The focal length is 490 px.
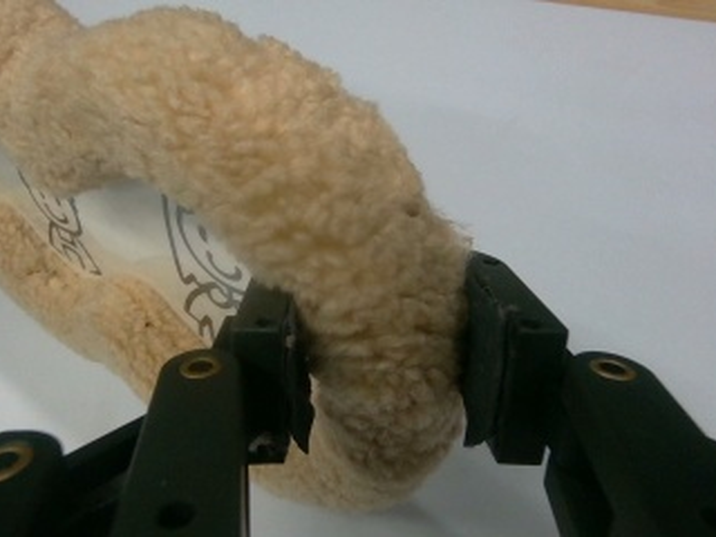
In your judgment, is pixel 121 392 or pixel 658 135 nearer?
pixel 121 392

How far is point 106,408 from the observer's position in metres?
0.177

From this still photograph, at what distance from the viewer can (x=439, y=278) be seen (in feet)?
0.271

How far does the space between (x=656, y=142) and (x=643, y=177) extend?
0.089 feet

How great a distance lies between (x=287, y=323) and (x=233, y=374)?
0.012m

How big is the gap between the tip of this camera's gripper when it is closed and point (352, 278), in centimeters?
3.6

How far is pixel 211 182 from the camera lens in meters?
0.075

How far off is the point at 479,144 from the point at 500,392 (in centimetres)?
19.2

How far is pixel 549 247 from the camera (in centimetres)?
20.5

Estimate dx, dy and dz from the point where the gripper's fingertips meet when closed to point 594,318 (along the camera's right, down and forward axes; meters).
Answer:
(0.084, 0.012, 0.071)

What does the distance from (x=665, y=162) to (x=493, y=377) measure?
8.01 inches

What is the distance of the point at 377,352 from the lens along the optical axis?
7.9 cm

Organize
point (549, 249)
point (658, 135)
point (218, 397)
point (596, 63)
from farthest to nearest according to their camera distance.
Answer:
point (596, 63) → point (658, 135) → point (549, 249) → point (218, 397)

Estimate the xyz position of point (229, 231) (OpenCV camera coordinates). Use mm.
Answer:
(-21, -6, 78)

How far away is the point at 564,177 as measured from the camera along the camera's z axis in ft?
0.747

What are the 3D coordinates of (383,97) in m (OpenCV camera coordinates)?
(0.014, -0.097, 0.278)

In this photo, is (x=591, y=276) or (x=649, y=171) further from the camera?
(x=649, y=171)

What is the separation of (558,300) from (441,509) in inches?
3.48

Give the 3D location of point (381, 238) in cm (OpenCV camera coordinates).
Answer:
(0.4, -0.5, 7.7)

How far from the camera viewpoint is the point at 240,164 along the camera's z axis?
7.4cm

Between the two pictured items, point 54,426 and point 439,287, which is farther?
point 54,426

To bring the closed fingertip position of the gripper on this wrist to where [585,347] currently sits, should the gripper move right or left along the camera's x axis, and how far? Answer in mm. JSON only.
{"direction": "right", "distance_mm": 78}

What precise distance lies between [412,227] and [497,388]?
0.028 metres

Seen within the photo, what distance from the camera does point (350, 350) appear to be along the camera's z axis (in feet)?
0.261

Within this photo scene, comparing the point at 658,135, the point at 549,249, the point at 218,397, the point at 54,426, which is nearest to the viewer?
the point at 218,397

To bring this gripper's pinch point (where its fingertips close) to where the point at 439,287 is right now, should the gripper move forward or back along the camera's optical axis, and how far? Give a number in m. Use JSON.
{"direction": "back", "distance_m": 0.030}

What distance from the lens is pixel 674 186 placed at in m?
0.219
